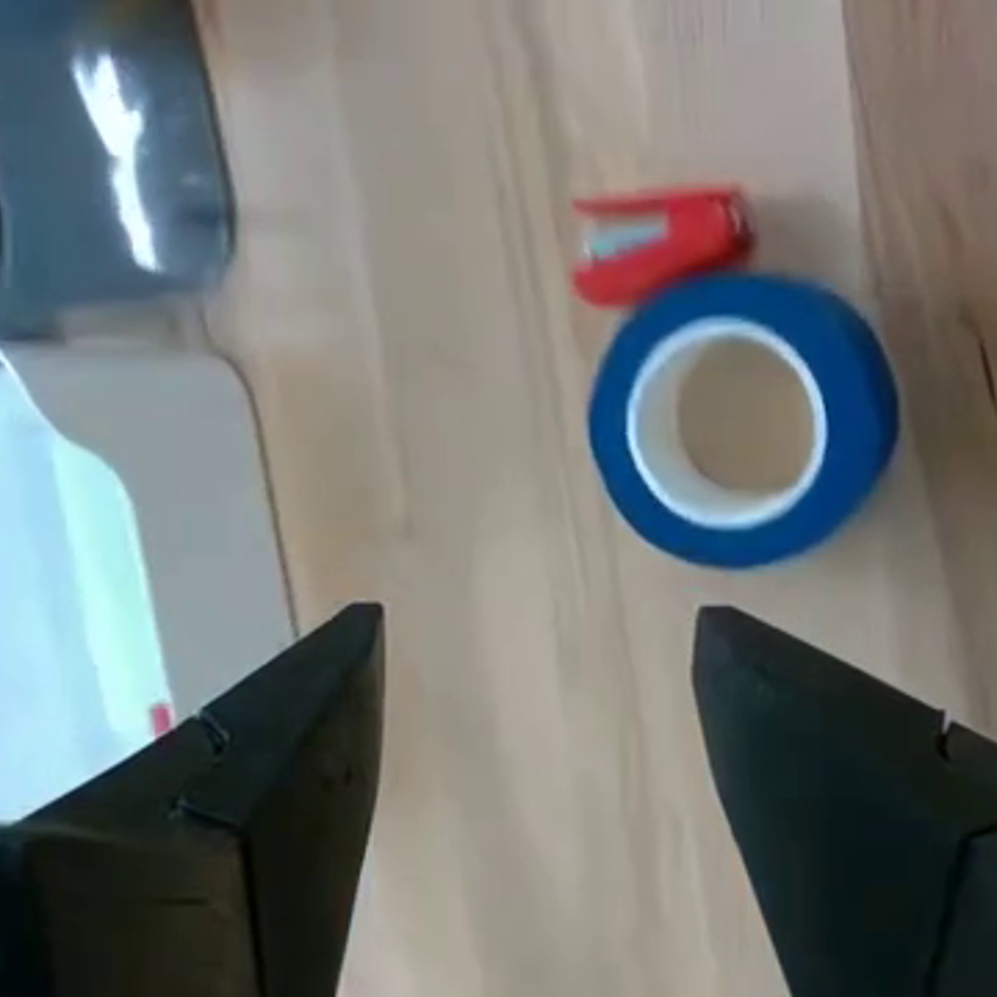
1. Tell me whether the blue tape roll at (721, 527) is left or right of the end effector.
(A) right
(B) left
(A)
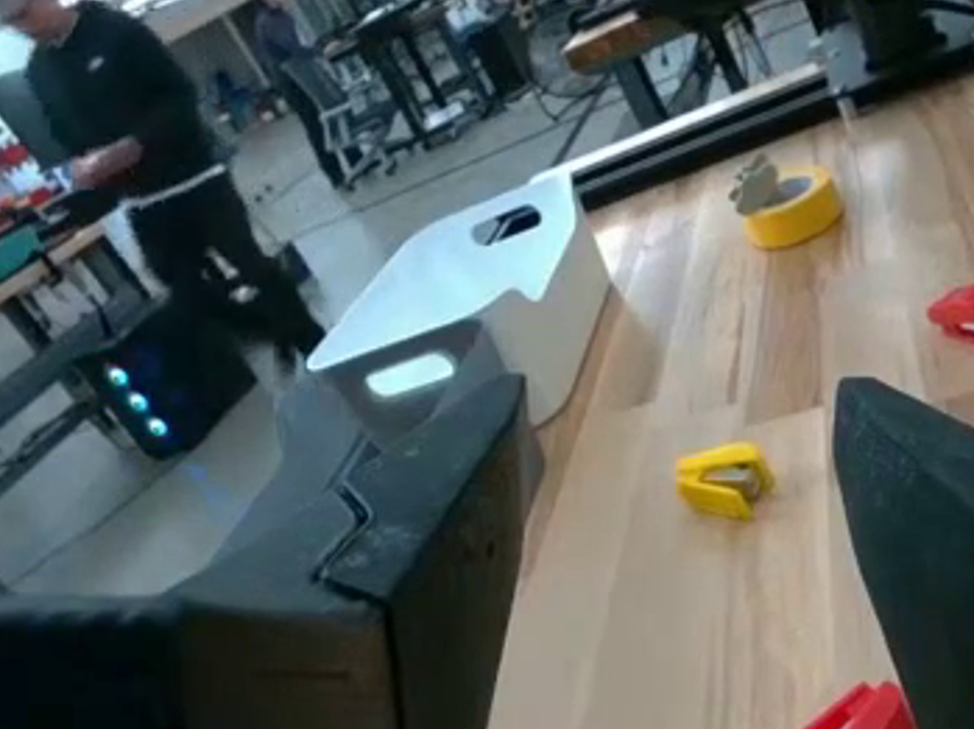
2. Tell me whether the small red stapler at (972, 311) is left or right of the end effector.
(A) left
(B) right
(B)
